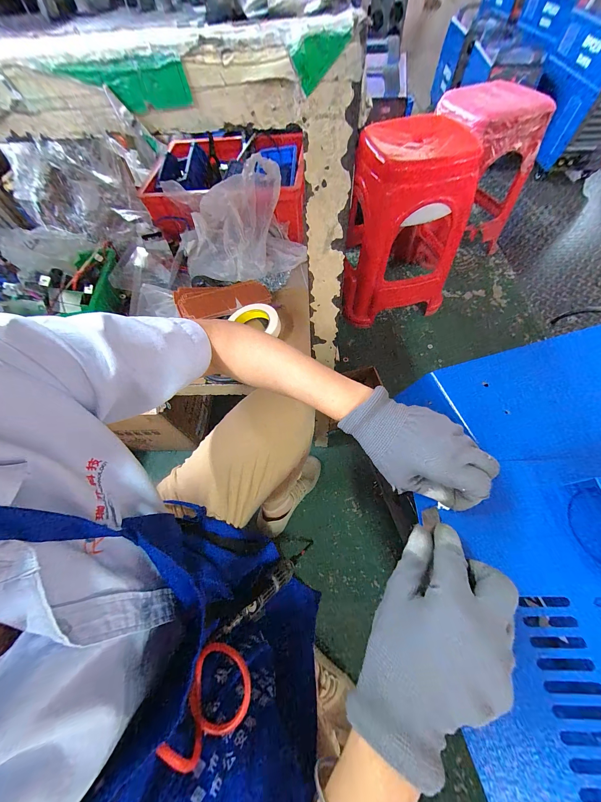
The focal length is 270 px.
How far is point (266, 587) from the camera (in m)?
0.531
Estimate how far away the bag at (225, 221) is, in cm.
61.9
